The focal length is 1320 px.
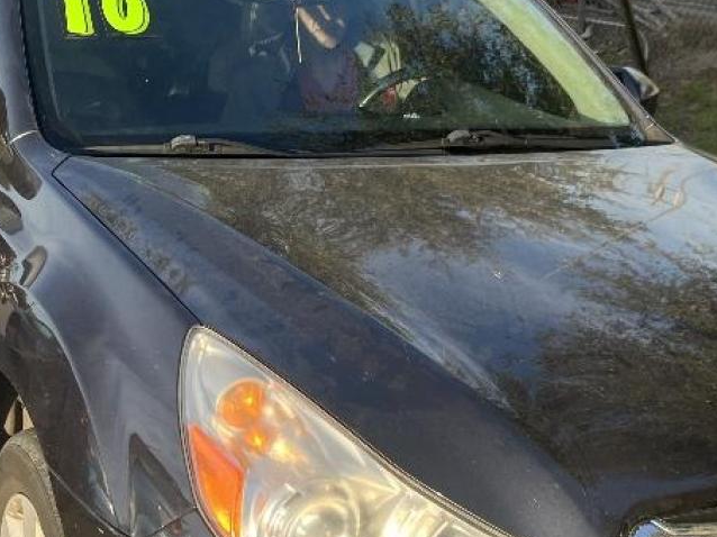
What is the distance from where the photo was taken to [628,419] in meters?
2.06

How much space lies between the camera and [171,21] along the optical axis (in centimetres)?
330

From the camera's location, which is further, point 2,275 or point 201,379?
point 2,275

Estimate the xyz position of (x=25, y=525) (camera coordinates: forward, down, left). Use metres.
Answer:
(2.52, 0.50, 0.65)

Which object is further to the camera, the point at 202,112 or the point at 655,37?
the point at 655,37

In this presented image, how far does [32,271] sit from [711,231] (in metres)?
1.42

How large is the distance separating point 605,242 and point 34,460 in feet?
3.94

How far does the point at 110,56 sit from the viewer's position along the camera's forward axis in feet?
10.3

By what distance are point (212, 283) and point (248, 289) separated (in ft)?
0.21

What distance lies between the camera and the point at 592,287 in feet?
8.10

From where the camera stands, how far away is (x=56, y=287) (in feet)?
8.09

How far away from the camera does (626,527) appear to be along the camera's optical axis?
74.6 inches

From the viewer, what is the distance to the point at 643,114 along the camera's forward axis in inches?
147

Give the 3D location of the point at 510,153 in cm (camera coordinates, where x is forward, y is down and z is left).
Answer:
(326, -28, -37)

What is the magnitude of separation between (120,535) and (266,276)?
1.69ft

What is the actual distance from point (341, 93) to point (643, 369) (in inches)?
55.0

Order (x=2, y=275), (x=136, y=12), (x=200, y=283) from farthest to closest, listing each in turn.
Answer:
(x=136, y=12)
(x=2, y=275)
(x=200, y=283)

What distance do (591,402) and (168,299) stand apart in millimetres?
726

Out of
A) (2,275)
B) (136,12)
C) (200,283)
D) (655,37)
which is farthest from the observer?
(655,37)

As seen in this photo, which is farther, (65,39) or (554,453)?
(65,39)

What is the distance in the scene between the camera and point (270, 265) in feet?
7.69

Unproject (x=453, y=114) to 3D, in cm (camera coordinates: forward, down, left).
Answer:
(342, -39, -24)

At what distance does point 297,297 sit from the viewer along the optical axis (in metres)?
2.24
